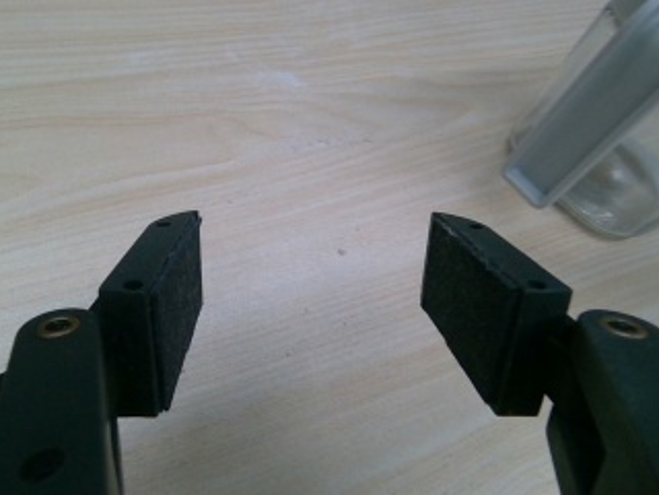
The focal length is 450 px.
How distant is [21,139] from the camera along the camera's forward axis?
0.527ft

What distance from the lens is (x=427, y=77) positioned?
243 millimetres

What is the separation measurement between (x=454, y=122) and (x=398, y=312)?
11.3 cm

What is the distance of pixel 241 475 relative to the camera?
120mm

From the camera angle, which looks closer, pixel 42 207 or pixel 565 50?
pixel 42 207

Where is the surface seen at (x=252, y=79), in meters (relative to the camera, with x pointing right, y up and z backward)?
(-0.037, 0.080, -0.209)

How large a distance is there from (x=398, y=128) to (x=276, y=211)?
0.080 metres

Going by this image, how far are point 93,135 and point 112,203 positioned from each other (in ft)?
0.117

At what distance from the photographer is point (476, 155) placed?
0.217 meters

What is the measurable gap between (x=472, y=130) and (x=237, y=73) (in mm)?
117

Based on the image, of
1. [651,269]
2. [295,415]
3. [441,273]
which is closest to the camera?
[441,273]

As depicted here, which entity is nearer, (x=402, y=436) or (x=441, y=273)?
(x=441, y=273)

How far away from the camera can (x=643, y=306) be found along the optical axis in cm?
18.9

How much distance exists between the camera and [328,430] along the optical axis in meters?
0.132

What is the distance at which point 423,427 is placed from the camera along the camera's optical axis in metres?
0.140

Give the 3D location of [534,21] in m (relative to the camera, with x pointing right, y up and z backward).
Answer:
(0.133, 0.148, -0.305)

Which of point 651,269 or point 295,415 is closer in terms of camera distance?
point 295,415

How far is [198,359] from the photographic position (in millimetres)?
134

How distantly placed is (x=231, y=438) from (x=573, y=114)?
14.8 centimetres

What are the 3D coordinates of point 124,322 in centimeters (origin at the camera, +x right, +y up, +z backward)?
(-3.4, -1.2, -7.0)

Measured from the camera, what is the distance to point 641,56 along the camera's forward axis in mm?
136

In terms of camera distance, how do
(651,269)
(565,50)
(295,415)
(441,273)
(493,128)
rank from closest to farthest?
(441,273), (295,415), (651,269), (493,128), (565,50)

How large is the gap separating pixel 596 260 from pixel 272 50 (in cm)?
17.7
